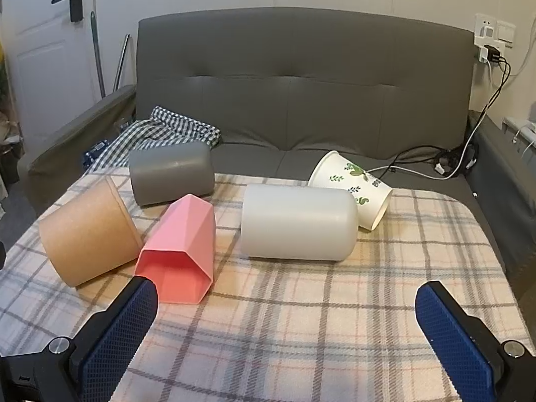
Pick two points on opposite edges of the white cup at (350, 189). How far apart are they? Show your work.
Real span: about 8.8 cm
Opposite edges: (316, 167), (384, 212)
Apparent span = sqrt((384 - 316)^2 + (212 - 167)^2) = 82 px
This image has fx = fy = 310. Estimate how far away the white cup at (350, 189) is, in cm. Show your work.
Depth = focal length * real span / apparent span = 310 * 8.8 / 82 = 33.3 cm
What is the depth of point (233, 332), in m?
0.23
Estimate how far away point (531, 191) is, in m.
0.55
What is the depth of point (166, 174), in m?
0.35
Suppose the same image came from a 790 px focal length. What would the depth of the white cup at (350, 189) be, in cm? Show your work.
Depth = focal length * real span / apparent span = 790 * 8.8 / 82 = 84.8 cm
